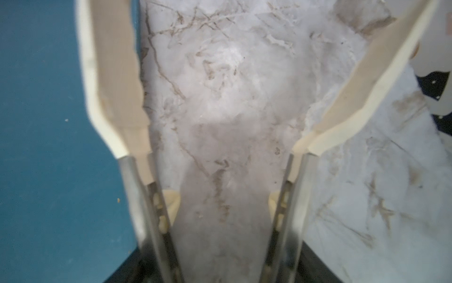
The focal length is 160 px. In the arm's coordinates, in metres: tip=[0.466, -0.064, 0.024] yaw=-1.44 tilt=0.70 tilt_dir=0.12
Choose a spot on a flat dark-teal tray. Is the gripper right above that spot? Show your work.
Flat dark-teal tray: at (44, 122)
Going straight down, the gripper lands at: (220, 228)
Error right in the picture ≈ -0.115 m
Error up in the picture ≈ 0.062 m
Picture right, in the arm's axes = (cos(yaw), sin(yaw)) = (cos(-1.44), sin(-1.44)) = (0.130, -0.991)
Picture up, in the arm's axes = (-sin(yaw), cos(yaw)) = (0.991, 0.130)
Move = error right × picture right + error up × picture up = -0.115 × (0.130, -0.991) + 0.062 × (0.991, 0.130) = (0.046, 0.122) m
Target = tip + move = (0.466, -0.064) + (0.046, 0.122) = (0.512, 0.058) m
Length of the move = √(0.046² + 0.122²) = 0.130 m
Lined up (within 0.02 m)? 0.130 ≥ 0.02, so no
